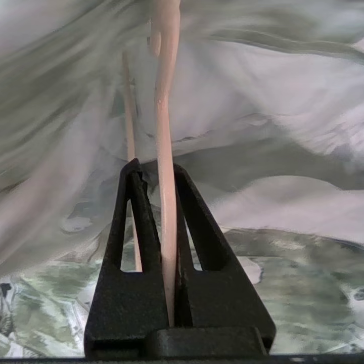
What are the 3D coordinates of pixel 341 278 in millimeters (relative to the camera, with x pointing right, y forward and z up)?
(100, 226, -62)

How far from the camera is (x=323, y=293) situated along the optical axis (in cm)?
22.7

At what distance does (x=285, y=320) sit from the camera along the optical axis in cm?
22.8

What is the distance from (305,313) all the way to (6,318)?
276 millimetres

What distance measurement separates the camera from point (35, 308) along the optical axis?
29.4 cm

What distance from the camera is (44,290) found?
0.289 meters

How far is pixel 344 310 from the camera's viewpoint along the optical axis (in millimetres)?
216

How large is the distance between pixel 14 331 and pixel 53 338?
5.0 cm

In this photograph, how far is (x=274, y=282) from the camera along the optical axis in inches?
9.49

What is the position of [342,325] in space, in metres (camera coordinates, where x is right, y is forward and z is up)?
(0.096, 0.214, -0.087)

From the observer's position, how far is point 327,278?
230 millimetres

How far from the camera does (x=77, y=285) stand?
0.944 feet
